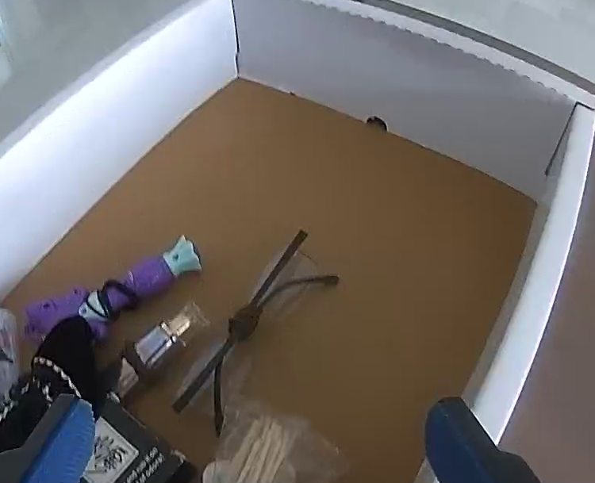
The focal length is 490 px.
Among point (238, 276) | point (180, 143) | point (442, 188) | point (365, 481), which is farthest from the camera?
point (180, 143)

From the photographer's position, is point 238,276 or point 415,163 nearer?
point 238,276

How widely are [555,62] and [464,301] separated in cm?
154.8

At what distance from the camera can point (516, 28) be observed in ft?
5.158

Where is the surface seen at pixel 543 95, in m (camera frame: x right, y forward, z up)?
(0.168, 0.293, 0.100)

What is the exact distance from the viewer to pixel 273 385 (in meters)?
0.279

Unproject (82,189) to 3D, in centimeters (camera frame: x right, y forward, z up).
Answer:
(-17.2, 36.5, 4.4)

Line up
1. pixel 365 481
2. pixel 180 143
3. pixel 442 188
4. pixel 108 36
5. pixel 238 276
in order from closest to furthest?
pixel 365 481 < pixel 238 276 < pixel 442 188 < pixel 180 143 < pixel 108 36

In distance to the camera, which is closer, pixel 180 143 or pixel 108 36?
pixel 180 143

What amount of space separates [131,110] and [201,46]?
87 mm

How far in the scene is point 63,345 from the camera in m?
0.278

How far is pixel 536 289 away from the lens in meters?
0.203

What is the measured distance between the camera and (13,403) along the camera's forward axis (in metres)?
0.239

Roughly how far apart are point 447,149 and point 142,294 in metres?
0.259

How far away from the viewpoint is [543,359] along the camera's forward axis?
0.931 ft

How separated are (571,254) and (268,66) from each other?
0.981ft

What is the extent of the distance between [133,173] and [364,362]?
0.244m

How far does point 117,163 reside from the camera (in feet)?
1.255

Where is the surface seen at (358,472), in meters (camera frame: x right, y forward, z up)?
(0.036, 0.249, -0.127)

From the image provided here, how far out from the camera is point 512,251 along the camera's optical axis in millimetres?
329

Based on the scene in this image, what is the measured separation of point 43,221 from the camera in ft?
1.129

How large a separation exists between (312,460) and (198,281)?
14.2 centimetres

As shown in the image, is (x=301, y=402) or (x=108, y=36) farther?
(x=108, y=36)
